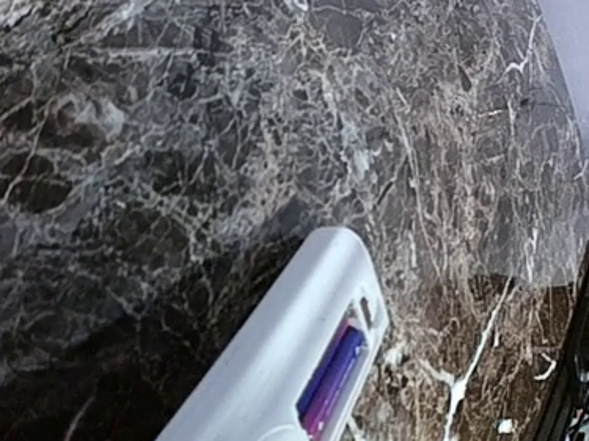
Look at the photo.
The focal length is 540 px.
Please tell me the depth of pixel x=322, y=266 as seen from the camera.
Options: 15.6 cm | 7.9 cm | 4.0 cm
Answer: 15.6 cm
How far back from the lens is pixel x=102, y=179?
Options: 13.2 cm | 22.2 cm
Answer: 13.2 cm
Depth-wise, which is further back, pixel x=407, y=149 or pixel x=272, y=397?
Options: pixel x=407, y=149 | pixel x=272, y=397
Answer: pixel x=407, y=149
Which lies at the greater depth: pixel x=211, y=389 or pixel x=278, y=201?
Options: pixel x=278, y=201 | pixel x=211, y=389
Answer: pixel x=278, y=201
